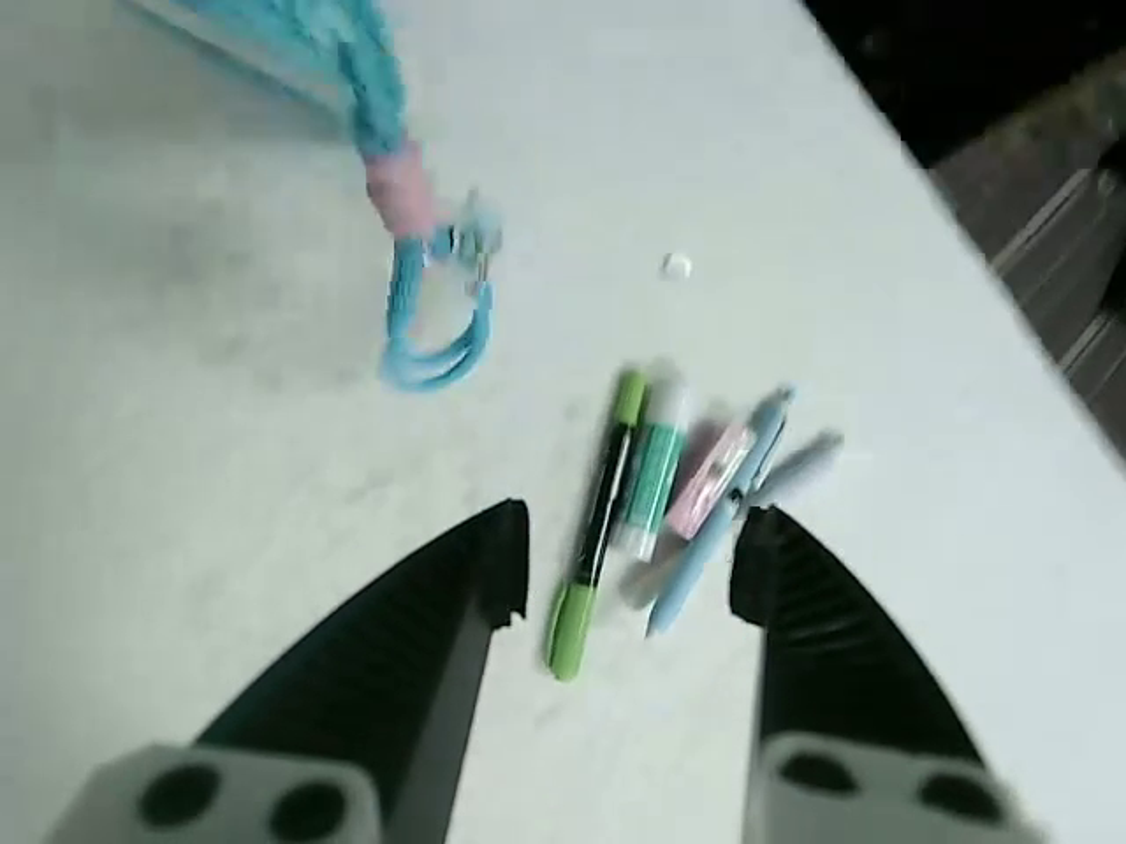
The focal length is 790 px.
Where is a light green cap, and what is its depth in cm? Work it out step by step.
Pixel: (576, 598)
Opposite edges: (557, 679), (579, 585)
Apparent size = sqrt((579 - 557)^2 + (679 - 585)^2) = 97 px
Actual size: about 4.0 cm
Distance from the camera = focal length * actual size / apparent size = 790 * 4.0 / 97 = 32.6 cm
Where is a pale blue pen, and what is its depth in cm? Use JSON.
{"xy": [767, 422], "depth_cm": 39.0}
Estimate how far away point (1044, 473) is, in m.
0.46
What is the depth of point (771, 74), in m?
0.42
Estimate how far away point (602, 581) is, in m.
0.35
